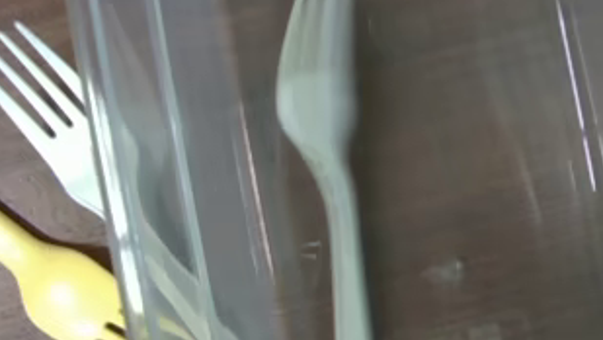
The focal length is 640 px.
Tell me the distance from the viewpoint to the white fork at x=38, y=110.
0.22 metres
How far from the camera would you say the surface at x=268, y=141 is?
0.22 metres
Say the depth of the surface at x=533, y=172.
0.21 metres
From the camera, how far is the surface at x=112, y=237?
0.21 metres
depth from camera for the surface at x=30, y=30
0.22 metres
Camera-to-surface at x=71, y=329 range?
0.22 metres
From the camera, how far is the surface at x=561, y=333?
0.20 metres
